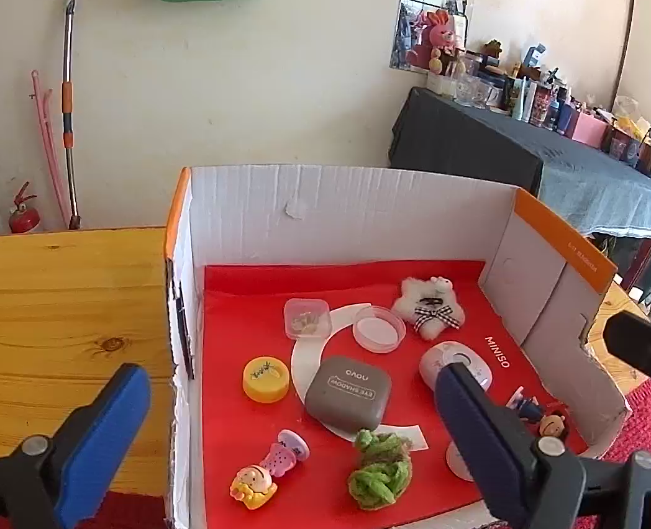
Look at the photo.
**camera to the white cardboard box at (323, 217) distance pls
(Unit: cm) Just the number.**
28.5

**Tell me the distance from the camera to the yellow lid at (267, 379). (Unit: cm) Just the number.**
22.4

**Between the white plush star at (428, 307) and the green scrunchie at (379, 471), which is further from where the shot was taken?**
white plush star

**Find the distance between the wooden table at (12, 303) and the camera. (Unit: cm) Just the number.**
24.7

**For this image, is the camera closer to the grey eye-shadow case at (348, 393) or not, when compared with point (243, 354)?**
yes

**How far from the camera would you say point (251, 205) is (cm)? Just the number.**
26.4

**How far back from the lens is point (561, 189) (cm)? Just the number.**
77.0

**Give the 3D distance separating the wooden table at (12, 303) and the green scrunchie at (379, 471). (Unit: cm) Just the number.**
31.5

